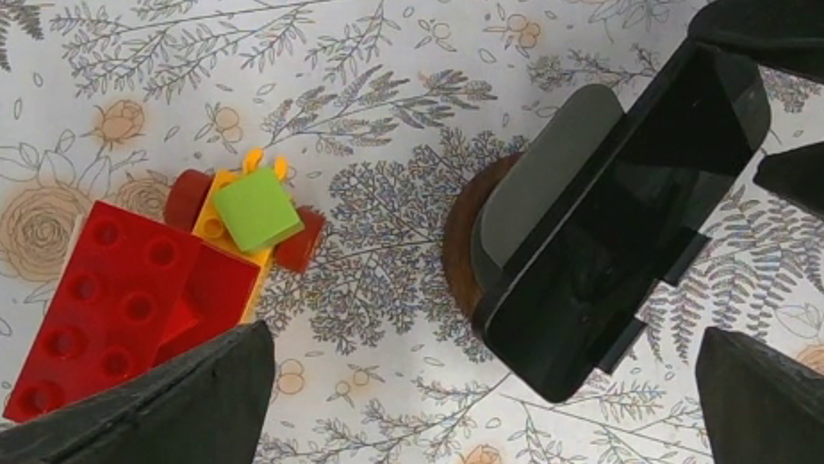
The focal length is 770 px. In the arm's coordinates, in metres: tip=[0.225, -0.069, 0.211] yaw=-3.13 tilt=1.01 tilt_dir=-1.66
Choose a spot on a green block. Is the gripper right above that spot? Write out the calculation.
Green block: at (255, 211)
Spot straight below the gripper: (416, 348)
Offset right in the image ≈ -0.064 m
Offset up in the image ≈ 0.051 m
Image right, in the arm's axes = (cos(yaw), sin(yaw)) = (cos(-3.13), sin(-3.13)) = (-1.000, -0.012)
Image up, in the arm's axes = (-sin(yaw), cos(yaw)) = (0.012, -1.000)
Move = offset right · image right + offset up · image up = -0.064 · (-1.000, -0.012) + 0.051 · (0.012, -1.000) = (0.065, -0.050) m
Target = tip + move = (0.225, -0.069) + (0.065, -0.050) = (0.290, -0.119) m
Distance to move = √(0.065² + (-0.050)²) = 0.082 m
Lined up (within 0.02 m)? 0.082 ≥ 0.02, so no
